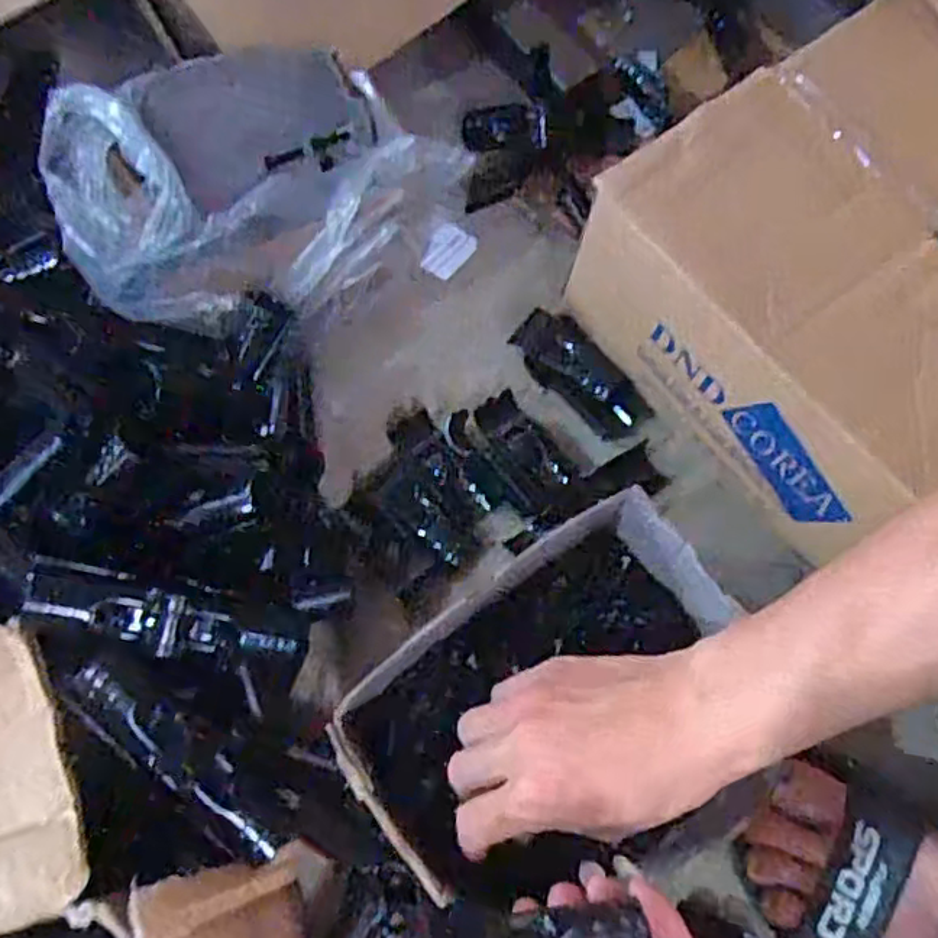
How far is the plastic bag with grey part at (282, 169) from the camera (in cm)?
55.6
